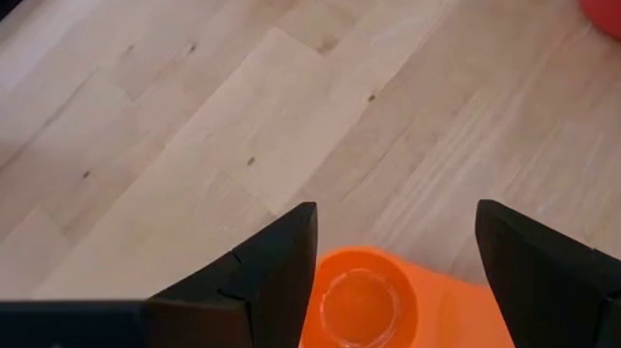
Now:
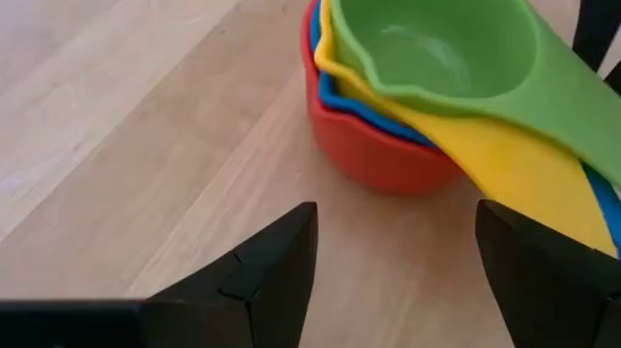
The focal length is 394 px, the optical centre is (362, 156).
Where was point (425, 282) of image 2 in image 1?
out of view
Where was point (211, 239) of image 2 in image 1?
[533, 58]
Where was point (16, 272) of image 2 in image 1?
[425, 67]
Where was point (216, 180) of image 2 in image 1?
[533, 24]
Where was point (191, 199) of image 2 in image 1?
[518, 35]
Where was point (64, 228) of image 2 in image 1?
[445, 47]
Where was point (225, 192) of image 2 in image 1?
[540, 32]
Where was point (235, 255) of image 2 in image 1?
on the gripper
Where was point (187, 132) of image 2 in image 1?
out of view
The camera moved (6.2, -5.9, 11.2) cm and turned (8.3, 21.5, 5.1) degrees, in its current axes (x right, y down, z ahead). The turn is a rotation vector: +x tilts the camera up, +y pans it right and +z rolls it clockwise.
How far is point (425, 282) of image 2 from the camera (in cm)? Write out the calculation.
Match in image 1: out of view, so can't triangulate
Depth ~ 15.5 cm
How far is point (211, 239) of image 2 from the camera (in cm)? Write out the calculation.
Match in image 1: (533, 58)
Lens distortion: small
Without the rotation = (533, 58) rotated by (-8.3, -21.5, -5.1) degrees = (368, 116)
Shift in x = 368 - 211 = 157 px
Pixels from centre = 368 - 362 = 6 px
Depth = (focal length * move right - pixels from centre * move ahead) / shift = (394 * 6.2 - 6 * 11.2) / 157 = (2442.8 - 67.2) / 157 = 2375.6 / 157 = 15.1 cm
